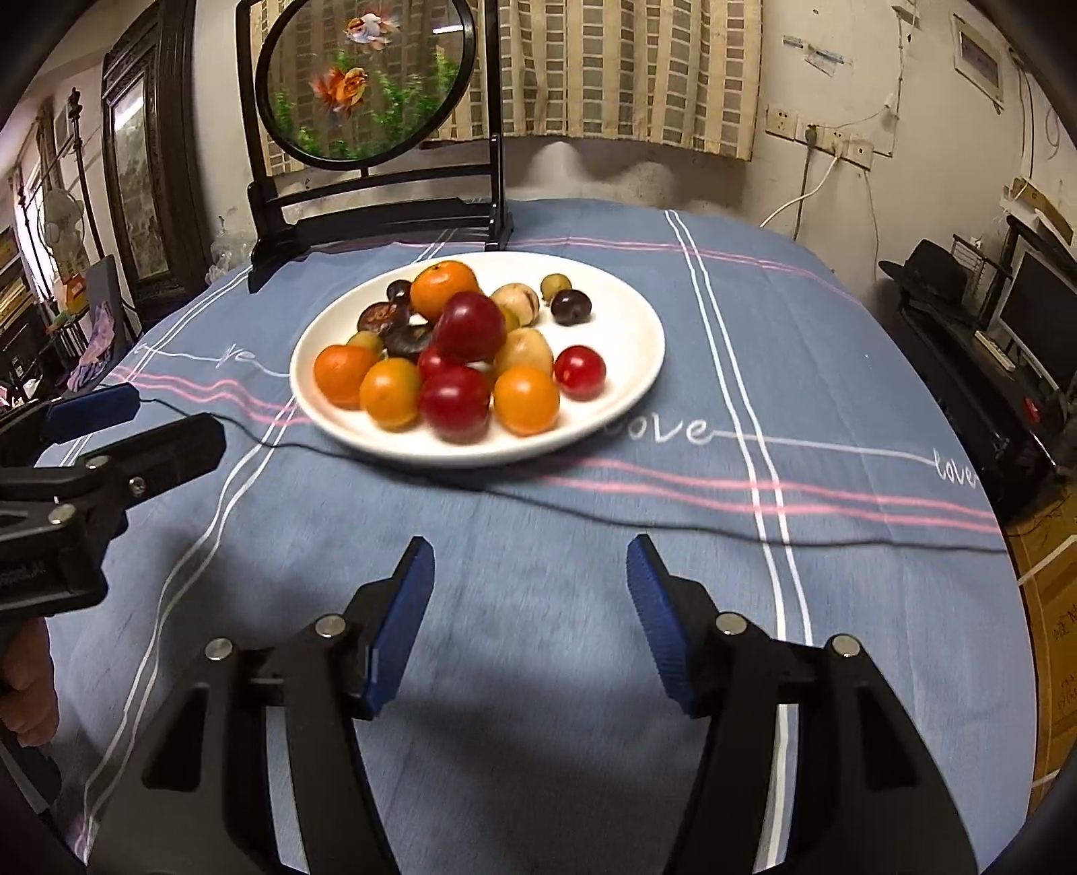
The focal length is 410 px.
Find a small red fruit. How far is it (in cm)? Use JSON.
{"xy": [577, 369], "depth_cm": 23.6}
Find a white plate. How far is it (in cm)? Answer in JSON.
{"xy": [626, 332], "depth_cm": 28.3}
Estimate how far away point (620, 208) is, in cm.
52.8
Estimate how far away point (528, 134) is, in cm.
81.3
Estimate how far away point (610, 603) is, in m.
0.162
